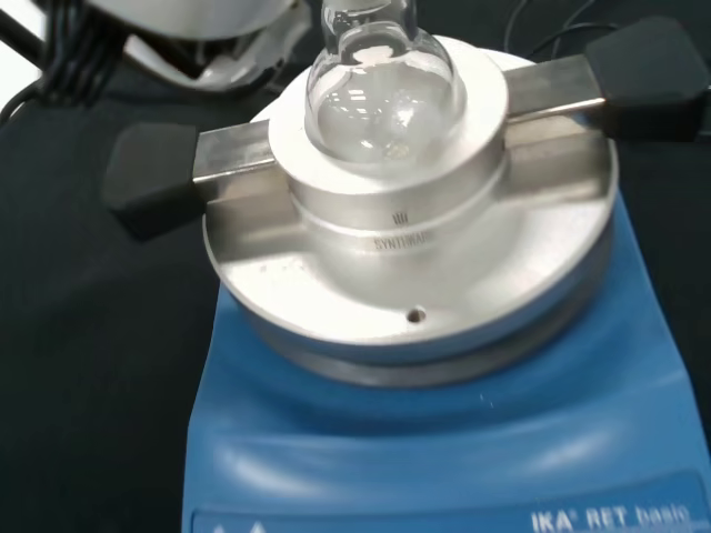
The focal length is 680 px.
### Of the spot at [147, 502] and the spot at [78, 320], which one is farther from the camera?
the spot at [78, 320]

### how far away is the spot at [154, 395] from the camera in this shot
Use centimeters.
30.6 cm

### depth of the spot at [73, 491]
Use centimeters.
28.4 cm

### Between the spot at [123, 245] and the spot at [1, 117], which is at greater depth?
the spot at [1, 117]

### Could you estimate how far the spot at [640, 184] is from the camera, in centimeters?
33.4 cm

